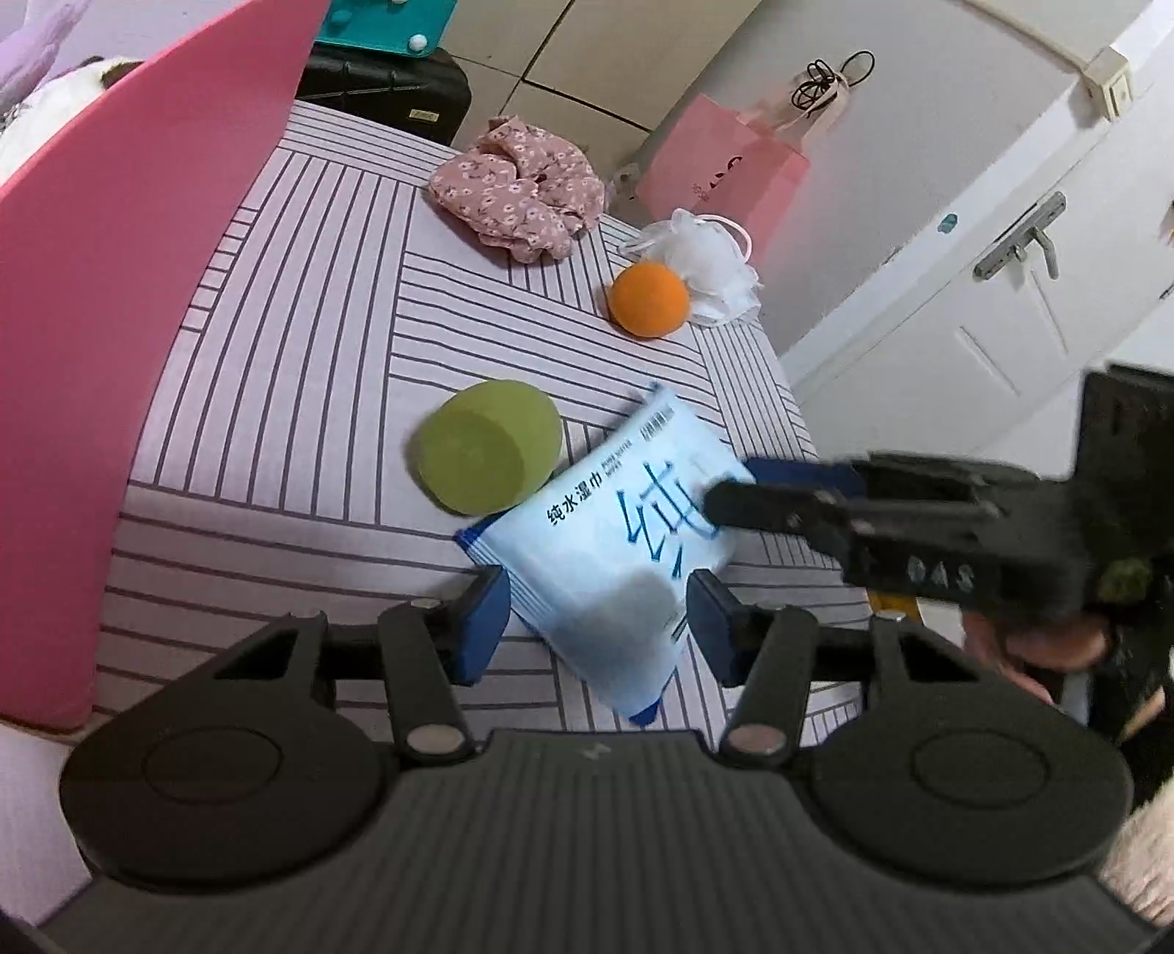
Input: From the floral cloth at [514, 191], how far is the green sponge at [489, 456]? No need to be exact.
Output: roughly 15cm
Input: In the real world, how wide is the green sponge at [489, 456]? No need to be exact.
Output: I'd say 5cm.
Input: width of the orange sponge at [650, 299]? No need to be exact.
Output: Around 4cm across.
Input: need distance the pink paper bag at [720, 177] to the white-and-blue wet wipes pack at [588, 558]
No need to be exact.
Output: I get 87cm.
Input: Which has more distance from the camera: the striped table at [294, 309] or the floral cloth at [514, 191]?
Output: Farther: the floral cloth
